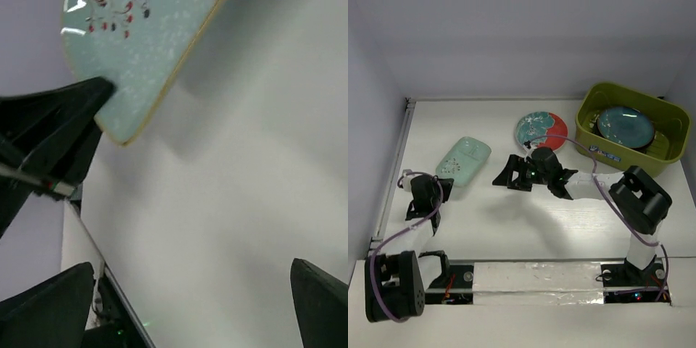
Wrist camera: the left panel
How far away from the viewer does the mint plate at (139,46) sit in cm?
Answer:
23.1 centimetres
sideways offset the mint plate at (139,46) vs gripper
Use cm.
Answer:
left 3.5 centimetres
